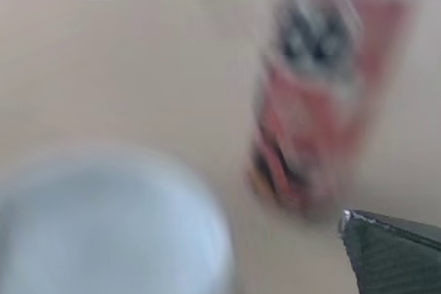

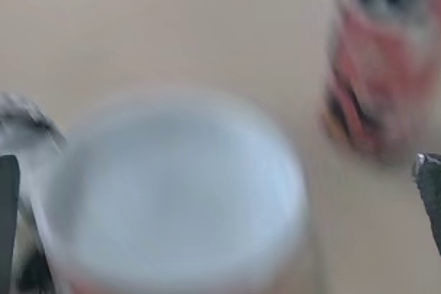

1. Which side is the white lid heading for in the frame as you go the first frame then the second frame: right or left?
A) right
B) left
A
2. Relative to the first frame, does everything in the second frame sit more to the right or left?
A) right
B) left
A
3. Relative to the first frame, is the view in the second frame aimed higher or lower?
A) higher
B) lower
B
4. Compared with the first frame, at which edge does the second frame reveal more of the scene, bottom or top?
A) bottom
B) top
A
